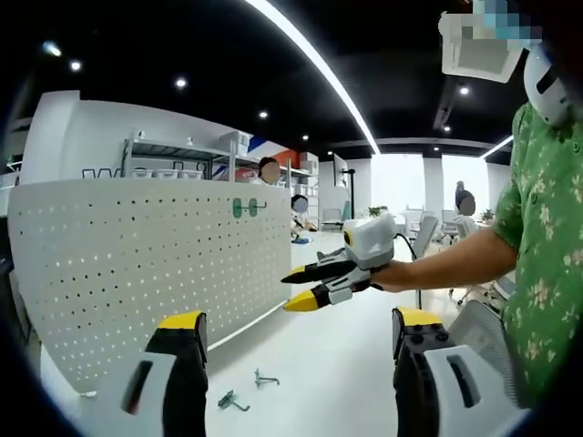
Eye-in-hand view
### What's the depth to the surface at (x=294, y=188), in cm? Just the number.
429.6

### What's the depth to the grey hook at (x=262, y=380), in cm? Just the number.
27.0

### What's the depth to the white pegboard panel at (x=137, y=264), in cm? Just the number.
22.5

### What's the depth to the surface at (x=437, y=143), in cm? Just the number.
361.7

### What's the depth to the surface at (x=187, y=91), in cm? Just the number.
206.5

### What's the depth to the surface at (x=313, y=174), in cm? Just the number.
489.0

